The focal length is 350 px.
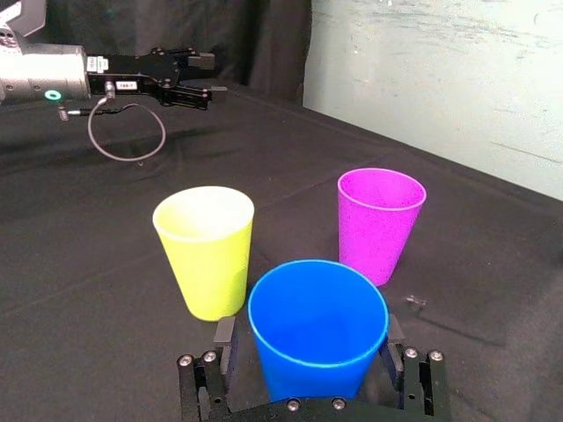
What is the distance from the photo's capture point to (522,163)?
65.3 cm

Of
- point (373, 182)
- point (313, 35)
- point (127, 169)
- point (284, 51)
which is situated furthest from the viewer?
point (313, 35)

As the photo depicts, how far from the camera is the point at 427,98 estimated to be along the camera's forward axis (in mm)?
763

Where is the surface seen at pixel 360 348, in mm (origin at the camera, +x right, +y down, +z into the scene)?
(40, 70, 183)

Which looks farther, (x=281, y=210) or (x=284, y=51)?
(x=284, y=51)

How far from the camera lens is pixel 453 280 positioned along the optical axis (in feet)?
0.956

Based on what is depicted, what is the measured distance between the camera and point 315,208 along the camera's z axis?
383 millimetres

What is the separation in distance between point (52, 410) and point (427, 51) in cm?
83.1

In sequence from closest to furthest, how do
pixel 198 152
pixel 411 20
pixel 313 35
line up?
pixel 198 152, pixel 411 20, pixel 313 35

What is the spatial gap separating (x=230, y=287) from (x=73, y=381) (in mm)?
111

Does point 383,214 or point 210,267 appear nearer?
point 210,267

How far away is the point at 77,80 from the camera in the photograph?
1.189 feet

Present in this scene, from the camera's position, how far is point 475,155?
0.719 metres

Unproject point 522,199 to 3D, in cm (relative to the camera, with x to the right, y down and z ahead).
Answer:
(28.3, -2.1, 40.8)

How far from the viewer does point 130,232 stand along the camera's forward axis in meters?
0.340

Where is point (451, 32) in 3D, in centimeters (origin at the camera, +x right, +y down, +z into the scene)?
(33.1, -36.5, 68.0)

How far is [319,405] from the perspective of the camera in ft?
0.387

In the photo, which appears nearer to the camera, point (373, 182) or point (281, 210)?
point (373, 182)

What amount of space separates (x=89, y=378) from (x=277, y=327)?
4.94 inches

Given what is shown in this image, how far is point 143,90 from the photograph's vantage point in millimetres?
395

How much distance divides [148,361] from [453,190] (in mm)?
377

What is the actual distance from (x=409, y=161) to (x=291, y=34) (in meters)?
0.522

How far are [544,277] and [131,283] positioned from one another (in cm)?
35.0
